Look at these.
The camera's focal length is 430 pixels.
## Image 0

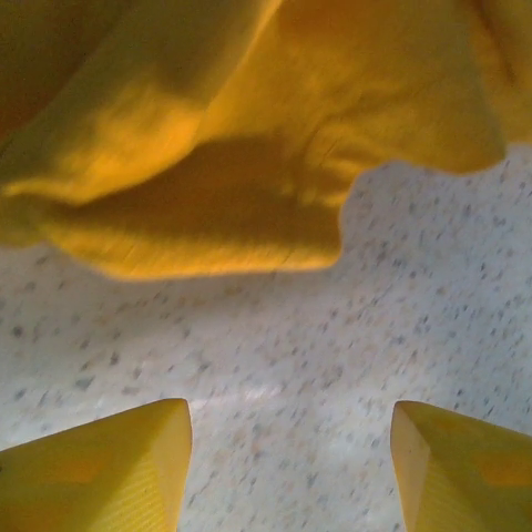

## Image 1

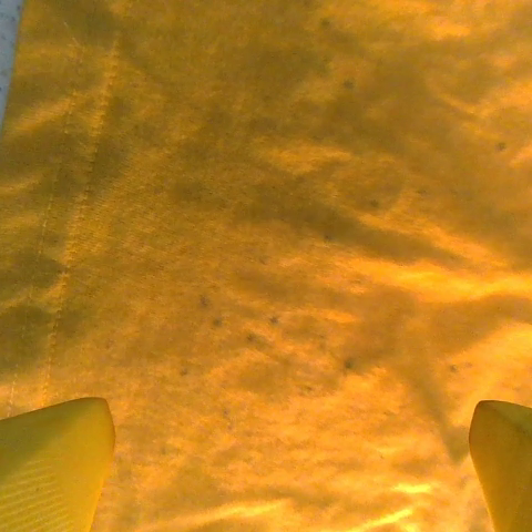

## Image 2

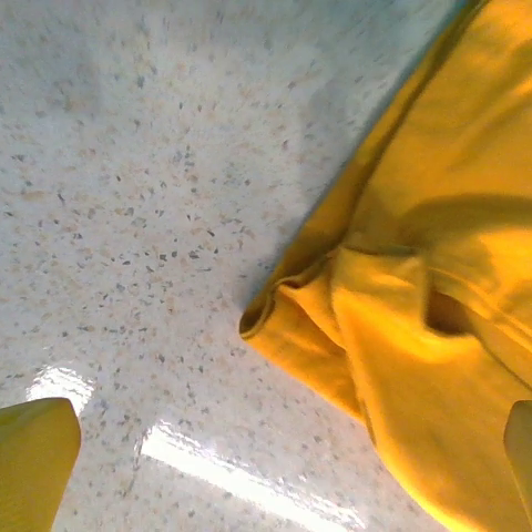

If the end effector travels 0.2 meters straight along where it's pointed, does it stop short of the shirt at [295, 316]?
No.
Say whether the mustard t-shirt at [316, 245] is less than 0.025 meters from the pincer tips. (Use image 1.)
No.
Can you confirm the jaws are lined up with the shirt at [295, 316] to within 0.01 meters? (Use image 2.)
No.
